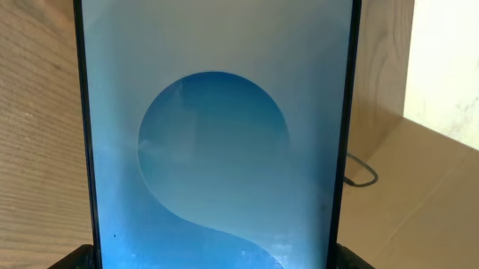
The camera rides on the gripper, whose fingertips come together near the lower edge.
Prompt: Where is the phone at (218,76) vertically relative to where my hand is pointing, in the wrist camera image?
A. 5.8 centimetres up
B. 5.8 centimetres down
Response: A

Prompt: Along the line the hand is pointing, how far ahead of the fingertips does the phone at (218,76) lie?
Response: 0.9 centimetres

